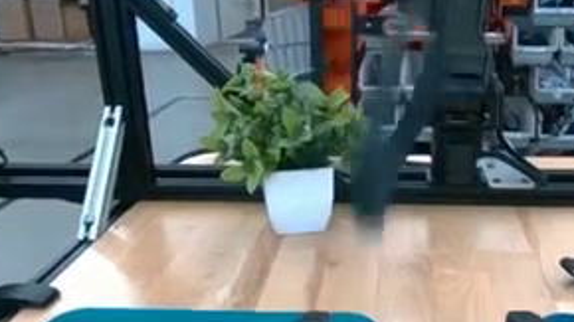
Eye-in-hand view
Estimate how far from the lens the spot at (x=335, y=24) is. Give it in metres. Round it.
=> 2.47 metres
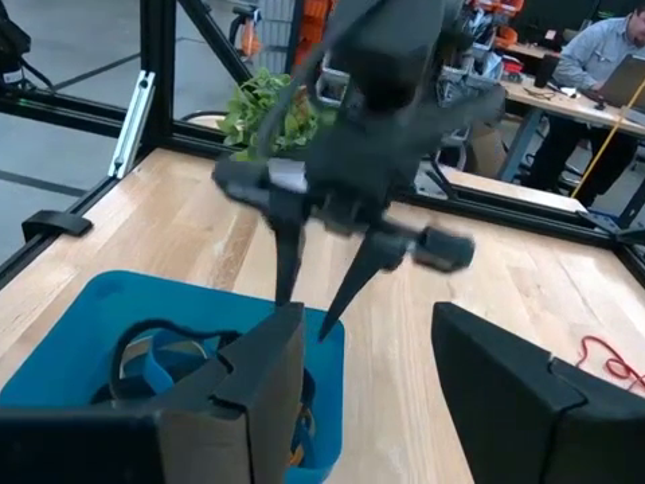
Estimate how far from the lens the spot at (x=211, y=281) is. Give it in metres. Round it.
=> 0.43 metres
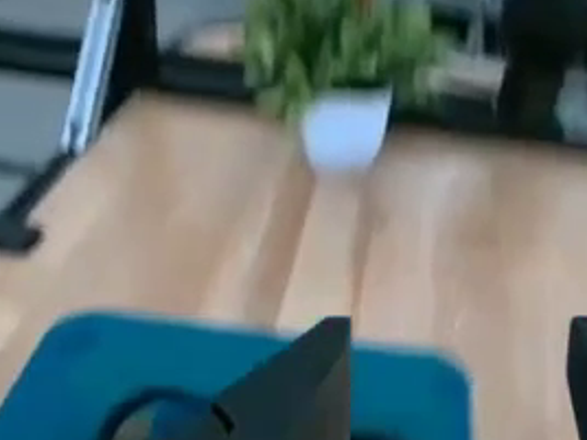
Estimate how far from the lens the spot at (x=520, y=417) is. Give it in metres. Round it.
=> 0.37 metres
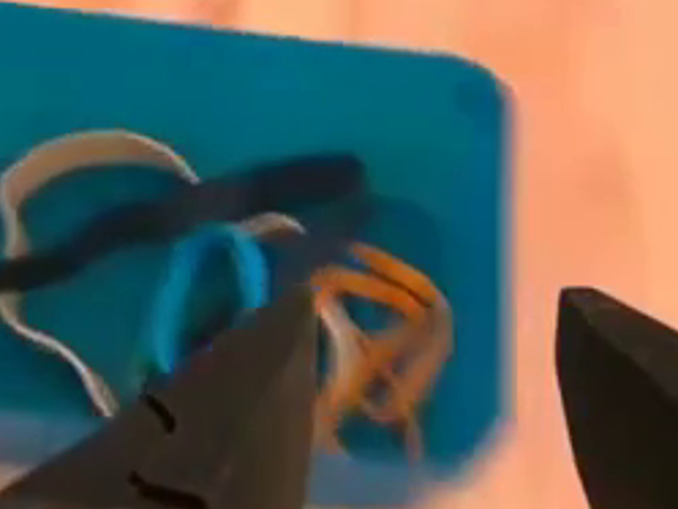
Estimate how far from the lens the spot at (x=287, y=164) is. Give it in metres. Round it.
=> 0.30 metres
